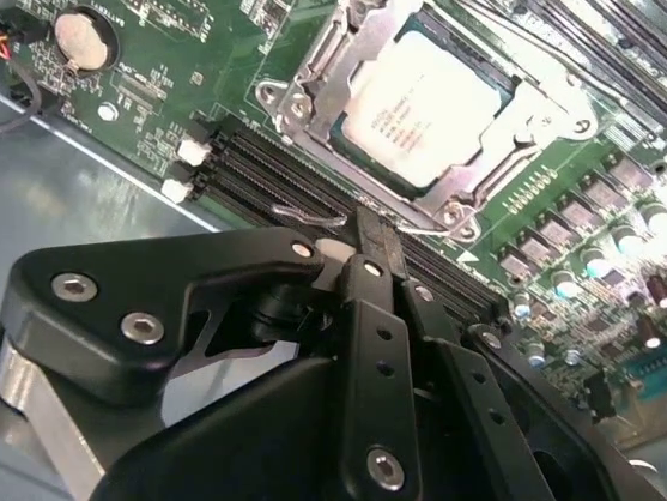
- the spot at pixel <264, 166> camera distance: 19 cm
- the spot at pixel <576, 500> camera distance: 9 cm
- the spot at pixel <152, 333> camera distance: 7 cm
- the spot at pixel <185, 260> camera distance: 9 cm
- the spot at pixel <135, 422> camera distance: 7 cm
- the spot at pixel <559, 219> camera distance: 18 cm
